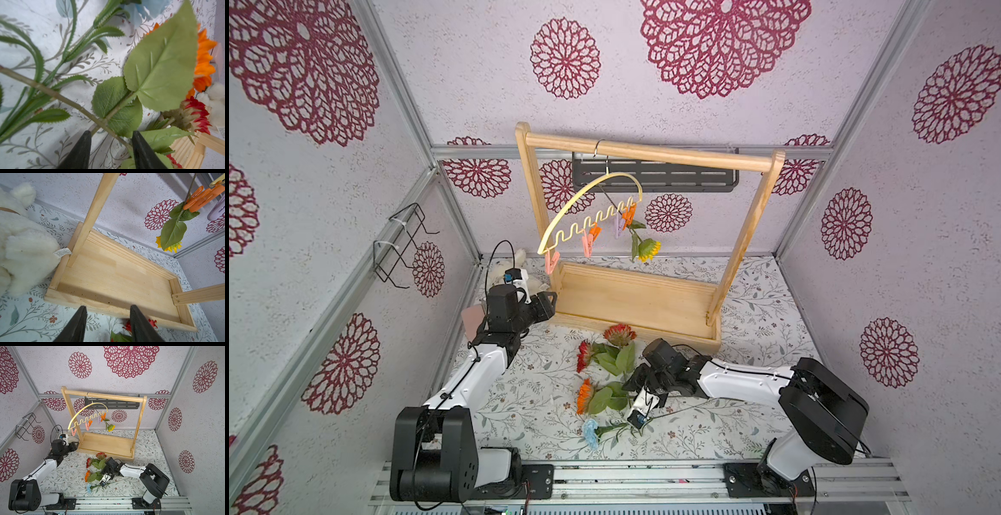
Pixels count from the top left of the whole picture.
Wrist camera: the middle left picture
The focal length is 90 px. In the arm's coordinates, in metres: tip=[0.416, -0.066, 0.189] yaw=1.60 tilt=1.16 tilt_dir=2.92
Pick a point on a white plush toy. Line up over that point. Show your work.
White plush toy: pixel (11, 246)
Where the gripper would land: (71, 321)
Error right in the picture ~ -0.125 m
Error up in the picture ~ 0.075 m
Picture right, in the arm's axes = (cos(yaw), sin(yaw)) = (cos(1.60), sin(1.60)) = (-0.029, 1.000)
Picture up, in the arm's axes = (-sin(yaw), cos(yaw)) = (-1.000, -0.029)
Move = error right * picture right + error up * picture up = -0.125 * (-0.029, 1.000) + 0.075 * (-1.000, -0.029) = (-0.071, -0.127) m
New position = tip + move = (0.416, -0.066) + (-0.071, -0.127) = (0.345, -0.193) m
Length of the move = sqrt((-0.071)**2 + (-0.127)**2) = 0.145 m
Lined up already (within 0.02 m)? 0.145 >= 0.02, so no
